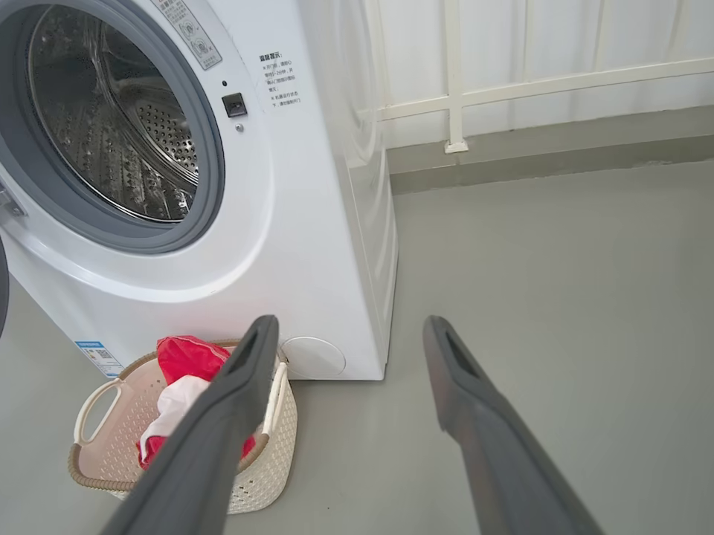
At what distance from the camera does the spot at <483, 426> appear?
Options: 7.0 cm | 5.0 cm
7.0 cm
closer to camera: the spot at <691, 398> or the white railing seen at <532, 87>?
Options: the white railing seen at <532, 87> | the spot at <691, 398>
the spot at <691, 398>
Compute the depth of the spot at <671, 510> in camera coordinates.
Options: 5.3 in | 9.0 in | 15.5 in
15.5 in
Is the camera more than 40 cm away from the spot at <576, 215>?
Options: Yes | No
Yes
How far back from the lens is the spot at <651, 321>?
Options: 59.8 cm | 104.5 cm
59.8 cm
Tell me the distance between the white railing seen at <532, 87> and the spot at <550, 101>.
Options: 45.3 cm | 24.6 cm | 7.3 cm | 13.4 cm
13.4 cm
